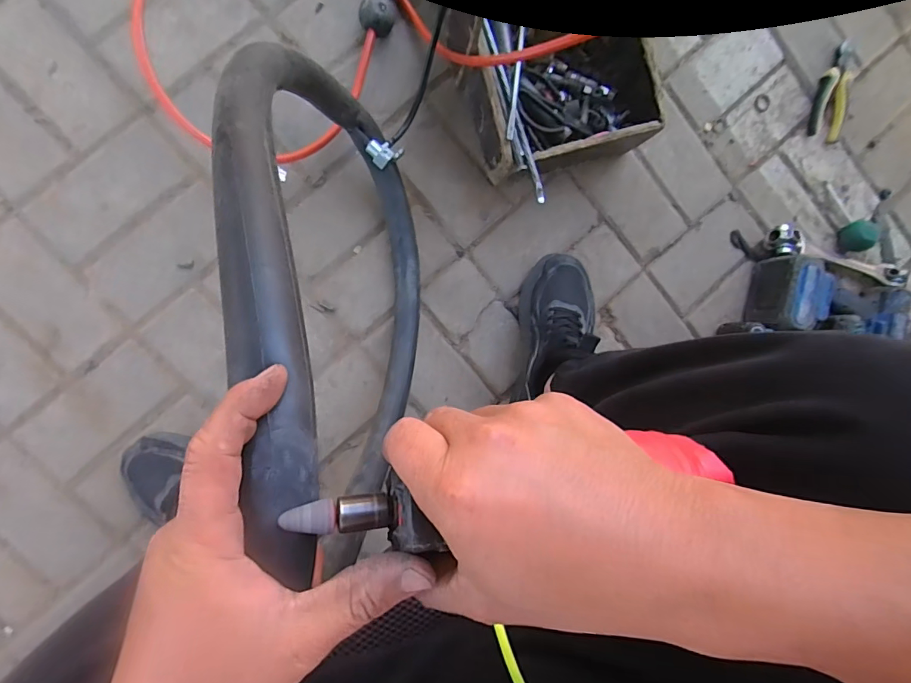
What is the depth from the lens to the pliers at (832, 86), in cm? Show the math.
Edge pixels: (850, 46), (825, 142)
Physical span parallel to the image plane: about 15.3 cm
Span in the image = sqrt((850 - 825)^2 + (142 - 46)^2) = 99 px
Focal length: about 460 px
Distance = focal length * physical span / span in the image = 460 * 15.3 / 99 = 71.1 cm
